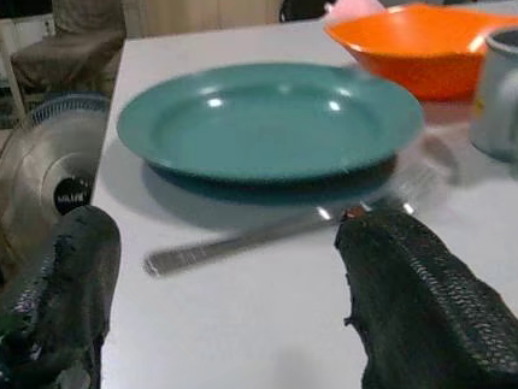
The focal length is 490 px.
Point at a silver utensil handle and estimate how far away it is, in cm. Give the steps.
Position in the image: (160, 264)
Edges: (143, 267), (339, 217)
Apparent size = √((339 - 143)² + (267 - 217)²) = 202 px
Actual size ≈ 12.4 cm
Depth = focal length · actual size / apparent size = 490 · 12.4 / 202 = 30.1 cm
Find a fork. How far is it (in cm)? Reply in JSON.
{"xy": [408, 187], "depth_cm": 32.8}
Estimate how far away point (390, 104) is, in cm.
38.6
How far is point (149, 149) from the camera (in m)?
0.37
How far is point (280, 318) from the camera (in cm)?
23.9
